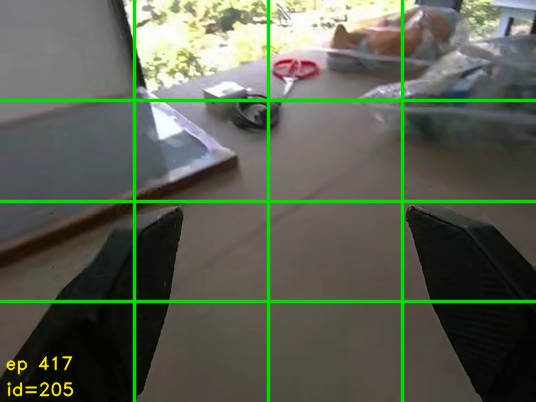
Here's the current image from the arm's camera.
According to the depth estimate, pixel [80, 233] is 26.1 cm from the camera.
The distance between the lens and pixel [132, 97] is 48.9 cm.
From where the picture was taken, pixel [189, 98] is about 49.5 cm away.
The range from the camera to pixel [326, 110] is 43.9 cm.
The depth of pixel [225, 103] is 43.4 cm.
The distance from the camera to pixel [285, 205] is 28.0 cm.
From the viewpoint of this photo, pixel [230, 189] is 30.0 cm away.
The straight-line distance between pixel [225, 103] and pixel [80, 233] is 25.0 cm.
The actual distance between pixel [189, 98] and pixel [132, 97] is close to 8.3 cm.
